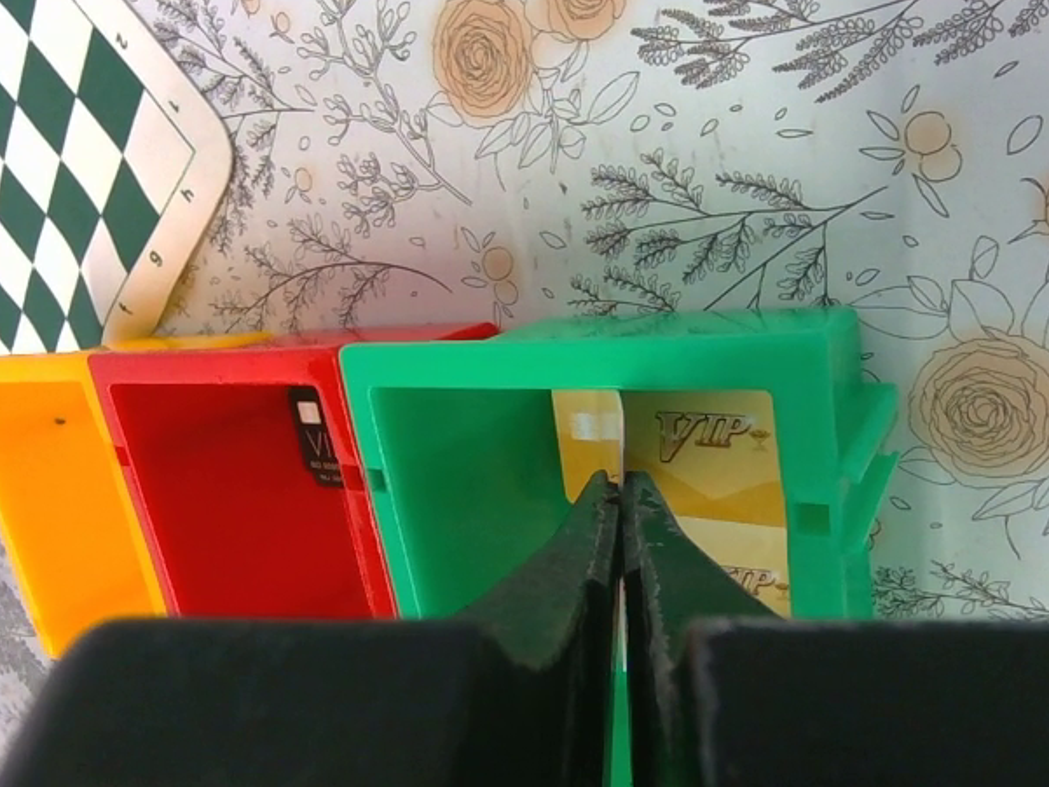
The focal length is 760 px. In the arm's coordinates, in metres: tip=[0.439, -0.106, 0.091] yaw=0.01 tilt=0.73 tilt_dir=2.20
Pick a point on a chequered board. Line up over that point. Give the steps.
Chequered board: pixel (51, 133)
Going straight down, the gripper lands at: (712, 412)
Offset right in the picture ~ -0.349 m
Offset up in the picture ~ 0.075 m
Picture right, in the arm's axes = (cos(yaw), sin(yaw)) = (cos(0.01), sin(0.01)) = (1.000, 0.010)
Picture up, in the arm's axes = (-sin(yaw), cos(yaw)) = (-0.010, 1.000)
Move = offset right * picture right + offset up * picture up = -0.349 * (1.000, 0.010) + 0.075 * (-0.010, 1.000) = (-0.350, 0.072) m
New position = tip + move = (0.439, -0.106) + (-0.350, 0.072) = (0.089, -0.034) m
Length of the move = sqrt((-0.350)**2 + 0.072**2) = 0.357 m
Already lined up (within 0.02 m)? 0.357 >= 0.02, so no
